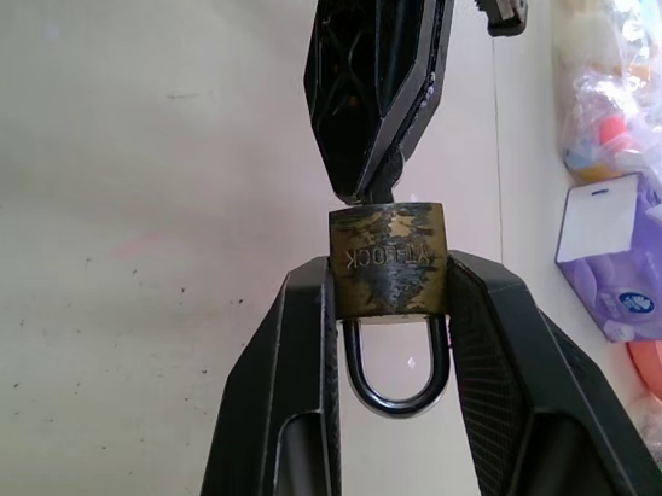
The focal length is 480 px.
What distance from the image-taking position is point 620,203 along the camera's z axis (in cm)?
40.0

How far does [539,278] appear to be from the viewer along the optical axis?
0.379 m

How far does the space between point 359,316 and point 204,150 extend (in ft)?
0.389

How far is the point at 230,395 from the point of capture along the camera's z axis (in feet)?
0.207

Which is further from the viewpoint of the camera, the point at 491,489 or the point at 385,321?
the point at 385,321

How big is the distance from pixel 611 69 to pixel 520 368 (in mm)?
497

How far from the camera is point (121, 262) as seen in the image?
15.5cm

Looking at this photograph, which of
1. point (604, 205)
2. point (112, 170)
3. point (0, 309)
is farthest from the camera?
point (604, 205)

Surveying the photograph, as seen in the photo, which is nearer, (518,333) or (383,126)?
(518,333)

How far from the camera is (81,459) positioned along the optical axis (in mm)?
135

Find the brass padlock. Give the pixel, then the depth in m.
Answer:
[388,263], 0.094 m

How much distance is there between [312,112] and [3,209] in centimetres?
9.4

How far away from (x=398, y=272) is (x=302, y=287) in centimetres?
2.1

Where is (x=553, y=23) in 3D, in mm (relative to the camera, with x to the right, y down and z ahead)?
(229, -231, 492)

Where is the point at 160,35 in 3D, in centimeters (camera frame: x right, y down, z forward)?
(-6.5, -8.2, 18.1)

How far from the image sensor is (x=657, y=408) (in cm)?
46.7

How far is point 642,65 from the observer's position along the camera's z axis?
0.487 meters

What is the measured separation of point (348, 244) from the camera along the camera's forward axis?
0.096 meters
